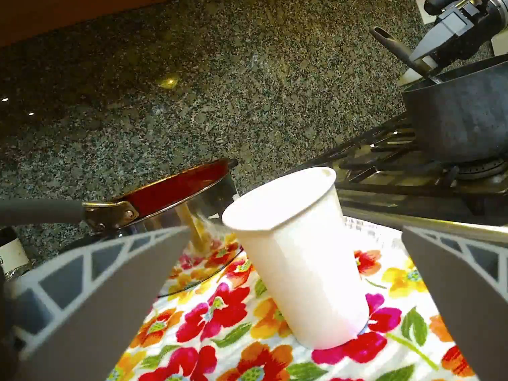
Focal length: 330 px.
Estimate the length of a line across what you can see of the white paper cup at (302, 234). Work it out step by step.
True size ≈ 12.6 cm
Edge pixels: (269, 182), (361, 329)
Size in the image = √((361 - 269)² + (329 - 182)²) = 173 px
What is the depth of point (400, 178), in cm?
42.8
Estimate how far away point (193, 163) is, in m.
0.66
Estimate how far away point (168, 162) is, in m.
0.64
